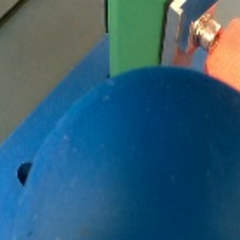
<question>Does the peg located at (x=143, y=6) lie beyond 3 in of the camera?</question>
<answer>Yes</answer>
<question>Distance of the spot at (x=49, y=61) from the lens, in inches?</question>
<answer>10.1 in</answer>
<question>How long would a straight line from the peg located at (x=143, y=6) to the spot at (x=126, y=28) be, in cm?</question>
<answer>1.2 cm</answer>
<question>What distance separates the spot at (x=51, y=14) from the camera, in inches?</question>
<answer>11.2 in</answer>
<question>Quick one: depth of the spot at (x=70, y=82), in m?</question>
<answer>0.177 m</answer>
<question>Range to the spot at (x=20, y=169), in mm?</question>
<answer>143 mm</answer>
